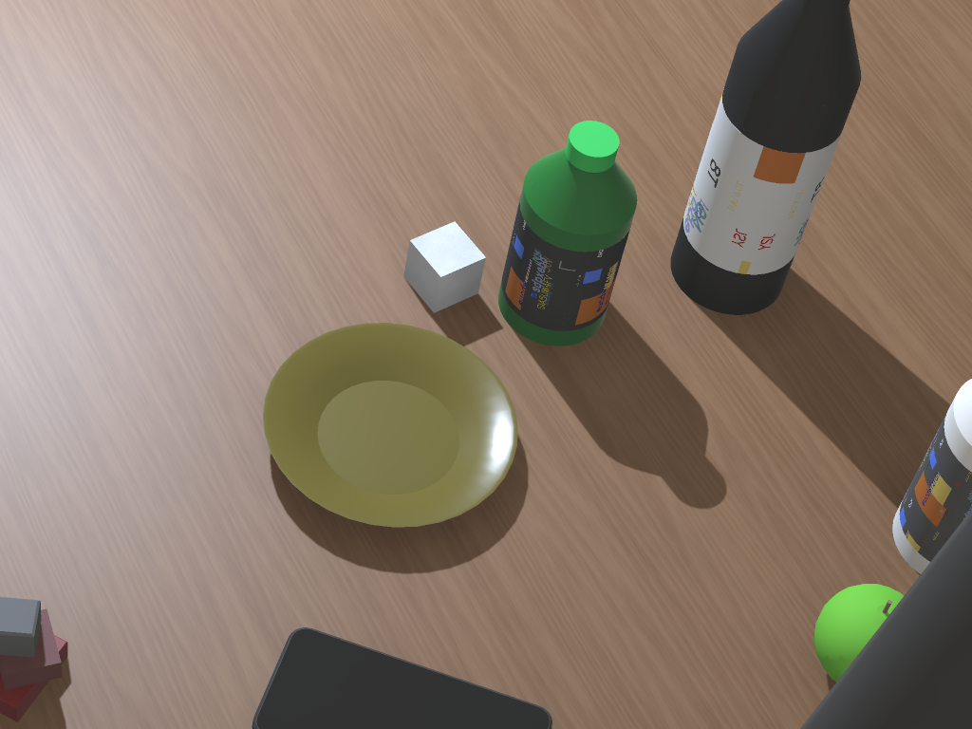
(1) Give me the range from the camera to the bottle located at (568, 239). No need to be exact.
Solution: 1.3 meters
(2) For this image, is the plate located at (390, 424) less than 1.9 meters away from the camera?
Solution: Yes
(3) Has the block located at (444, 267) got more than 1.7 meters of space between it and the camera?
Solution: No
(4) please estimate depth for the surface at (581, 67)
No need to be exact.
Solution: 1.5 meters
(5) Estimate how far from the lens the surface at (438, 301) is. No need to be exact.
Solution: 1.3 meters
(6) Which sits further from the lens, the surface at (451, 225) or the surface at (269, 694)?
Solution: The surface at (451, 225)
